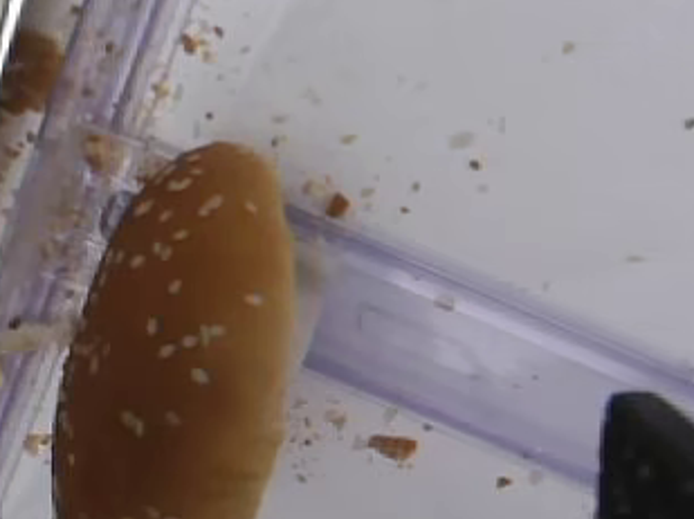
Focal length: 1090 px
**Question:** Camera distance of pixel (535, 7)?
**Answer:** 8.6 inches.

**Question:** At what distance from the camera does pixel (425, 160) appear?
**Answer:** 9.1 inches.

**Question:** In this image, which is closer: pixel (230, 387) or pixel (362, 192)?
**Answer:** Pixel (230, 387).

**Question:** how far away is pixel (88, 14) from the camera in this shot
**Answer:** 8.8 inches.

